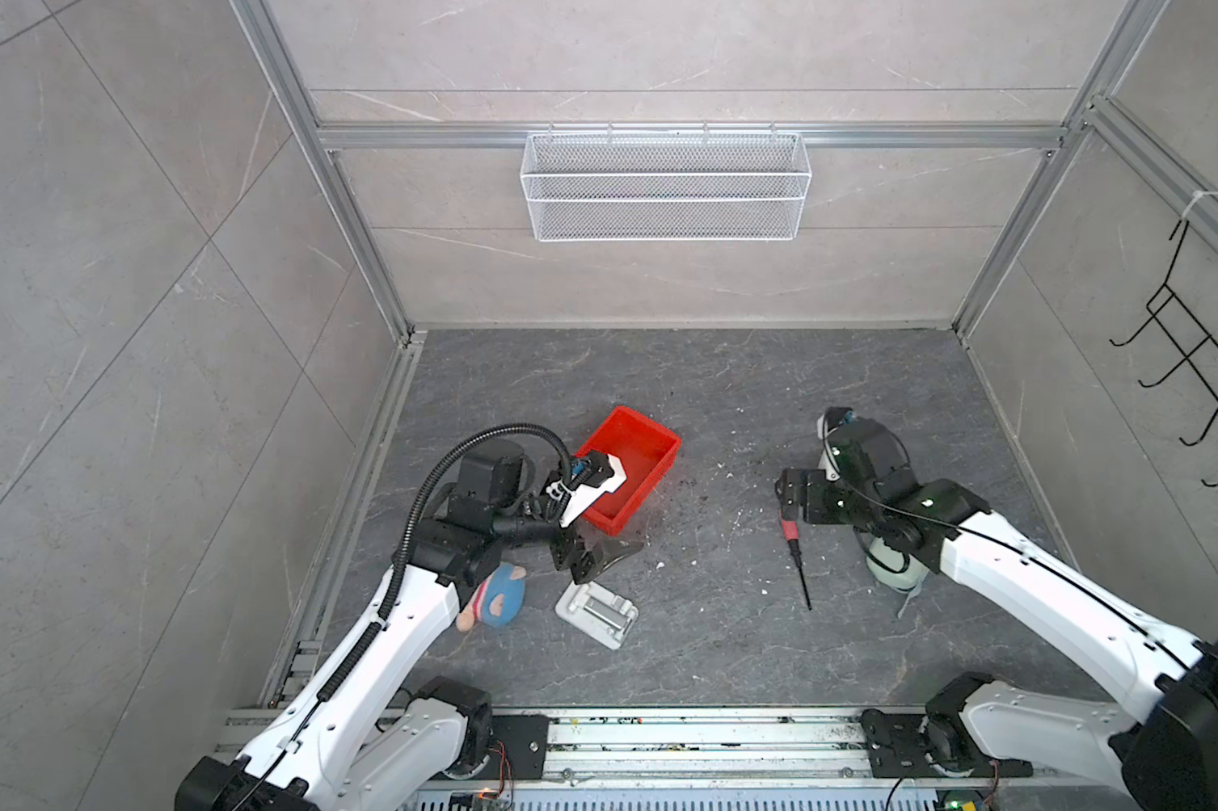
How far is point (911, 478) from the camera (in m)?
0.630
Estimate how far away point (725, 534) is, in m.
0.943
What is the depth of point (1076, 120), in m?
0.912
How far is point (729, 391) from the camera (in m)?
1.130
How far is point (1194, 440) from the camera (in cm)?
72.7
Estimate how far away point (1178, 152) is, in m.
0.777
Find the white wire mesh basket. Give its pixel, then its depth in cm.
(621, 197), 102.5 cm
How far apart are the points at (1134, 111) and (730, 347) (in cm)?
72.2
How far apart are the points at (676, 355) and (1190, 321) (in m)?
0.776
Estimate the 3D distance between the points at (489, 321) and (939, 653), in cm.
101.3
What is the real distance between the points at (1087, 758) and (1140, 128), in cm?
80.8
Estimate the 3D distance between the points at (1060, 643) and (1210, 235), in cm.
54.7
